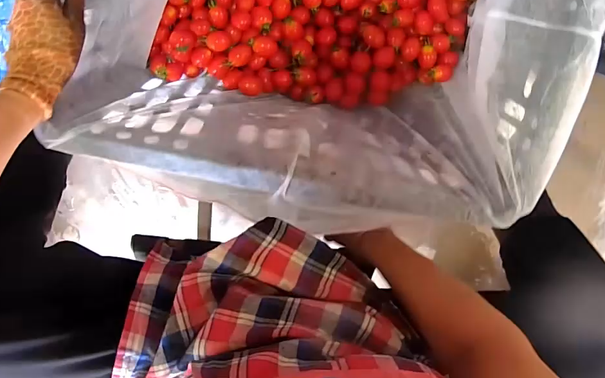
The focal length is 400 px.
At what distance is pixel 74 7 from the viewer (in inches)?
10.05

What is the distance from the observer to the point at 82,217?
0.654m

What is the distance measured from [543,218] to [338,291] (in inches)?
11.42

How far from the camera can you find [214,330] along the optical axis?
1.010 ft

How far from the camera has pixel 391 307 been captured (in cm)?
36.5

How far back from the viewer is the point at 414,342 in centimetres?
34.3

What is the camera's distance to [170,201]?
2.148 ft

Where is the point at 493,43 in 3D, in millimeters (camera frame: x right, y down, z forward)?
(188, -144, 341)

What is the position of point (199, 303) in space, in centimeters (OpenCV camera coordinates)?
(-9.1, 9.9, 32.6)

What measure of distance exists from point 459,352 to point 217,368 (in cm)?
19.8

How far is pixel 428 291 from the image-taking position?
353 millimetres

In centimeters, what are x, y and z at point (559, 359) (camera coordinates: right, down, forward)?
(27.9, 19.7, 34.2)

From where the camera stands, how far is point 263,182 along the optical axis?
0.324 meters

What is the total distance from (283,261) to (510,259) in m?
0.291

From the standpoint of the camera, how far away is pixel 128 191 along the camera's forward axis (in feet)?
2.093
